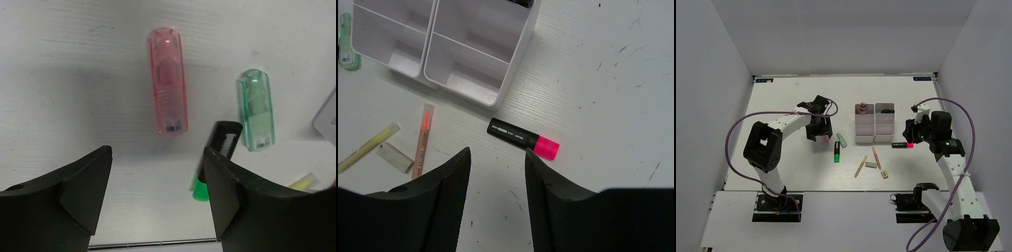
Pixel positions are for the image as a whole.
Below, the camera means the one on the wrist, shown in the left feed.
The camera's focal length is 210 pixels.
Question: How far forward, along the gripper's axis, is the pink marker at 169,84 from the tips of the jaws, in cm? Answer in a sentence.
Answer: Counting only the direction the gripper points, the pink marker at 169,84 is ahead of the jaw tips by 3.6 cm.

